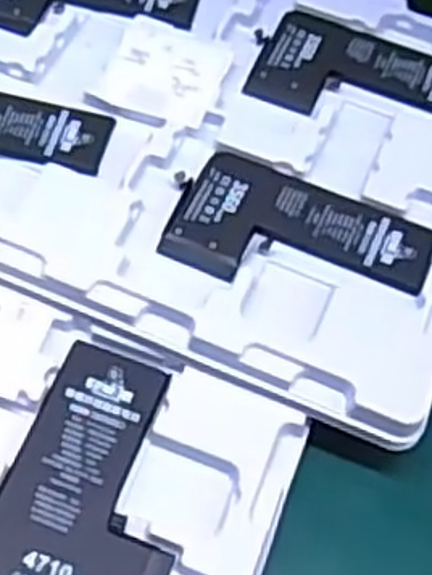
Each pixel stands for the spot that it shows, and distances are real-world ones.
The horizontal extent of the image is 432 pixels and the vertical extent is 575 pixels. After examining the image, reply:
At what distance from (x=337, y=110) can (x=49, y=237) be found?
143 mm

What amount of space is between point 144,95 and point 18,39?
2.58 inches

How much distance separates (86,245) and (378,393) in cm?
12.3

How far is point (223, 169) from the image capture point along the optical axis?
0.417 m

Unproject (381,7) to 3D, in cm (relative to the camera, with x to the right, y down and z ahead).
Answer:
(7.7, -13.2, 48.0)

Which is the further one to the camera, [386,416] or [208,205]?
[208,205]

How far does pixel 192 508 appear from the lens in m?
0.353

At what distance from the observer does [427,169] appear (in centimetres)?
42.5

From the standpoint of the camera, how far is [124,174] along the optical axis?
0.411 m

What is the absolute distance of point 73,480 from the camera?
352 mm

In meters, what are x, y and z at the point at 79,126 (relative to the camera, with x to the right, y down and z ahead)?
(-0.058, -0.068, 0.422)

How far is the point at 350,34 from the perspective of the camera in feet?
1.546

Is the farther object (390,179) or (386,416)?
(390,179)

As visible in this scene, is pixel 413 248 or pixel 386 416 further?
pixel 413 248

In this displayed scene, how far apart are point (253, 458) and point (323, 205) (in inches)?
4.36

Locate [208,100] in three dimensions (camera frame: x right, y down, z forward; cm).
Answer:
(-0.3, -8.1, 43.6)

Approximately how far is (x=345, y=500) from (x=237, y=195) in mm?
127

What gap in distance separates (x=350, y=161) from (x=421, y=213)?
3.7 centimetres

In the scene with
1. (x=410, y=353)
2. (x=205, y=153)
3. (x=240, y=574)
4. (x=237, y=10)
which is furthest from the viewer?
(x=237, y=10)

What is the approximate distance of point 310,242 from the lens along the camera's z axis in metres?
0.402

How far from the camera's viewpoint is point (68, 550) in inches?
13.32

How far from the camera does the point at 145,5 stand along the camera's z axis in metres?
0.469

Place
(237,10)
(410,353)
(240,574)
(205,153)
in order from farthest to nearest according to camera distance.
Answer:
(237,10) → (205,153) → (410,353) → (240,574)
